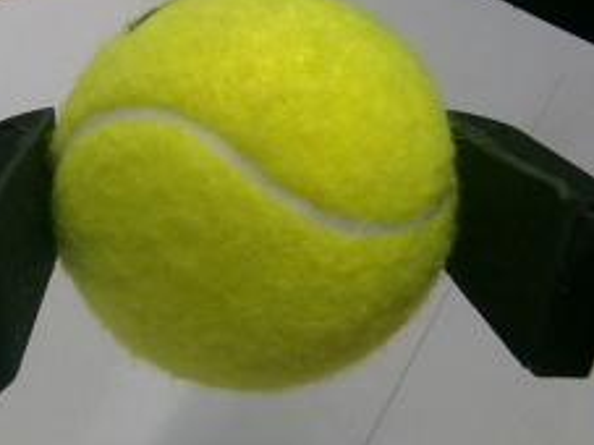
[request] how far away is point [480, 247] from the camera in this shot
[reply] 10.3 cm from the camera.
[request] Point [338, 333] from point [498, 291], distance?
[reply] Around 2.9 cm.
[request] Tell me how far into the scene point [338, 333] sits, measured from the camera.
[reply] It's roughly 8.9 cm from the lens.
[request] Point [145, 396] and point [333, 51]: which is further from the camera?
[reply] point [145, 396]
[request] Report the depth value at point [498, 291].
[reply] 9.9 cm or so.
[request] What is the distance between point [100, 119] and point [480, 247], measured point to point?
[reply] approx 6.7 cm
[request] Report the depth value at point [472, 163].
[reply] 10.3 cm, roughly.
